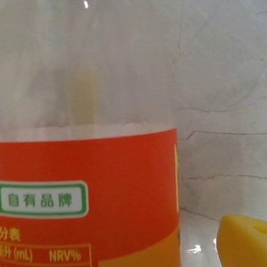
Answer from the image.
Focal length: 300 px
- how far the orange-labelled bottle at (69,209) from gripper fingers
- About 43 millimetres straight-line.
